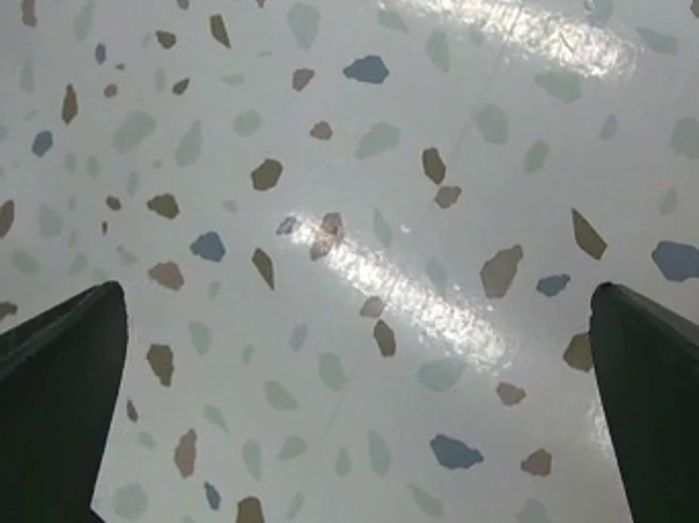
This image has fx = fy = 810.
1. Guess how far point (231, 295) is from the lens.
13.3 in from the camera.
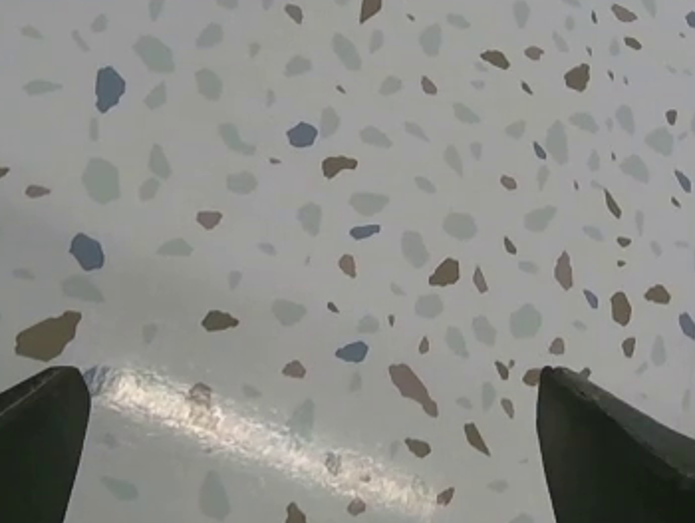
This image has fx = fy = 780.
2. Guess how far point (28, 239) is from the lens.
11.8 in from the camera.
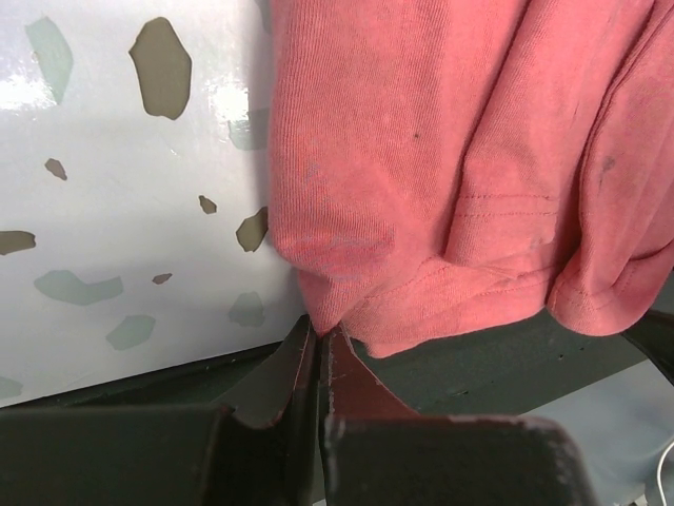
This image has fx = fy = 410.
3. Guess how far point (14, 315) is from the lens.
4.0 in from the camera.
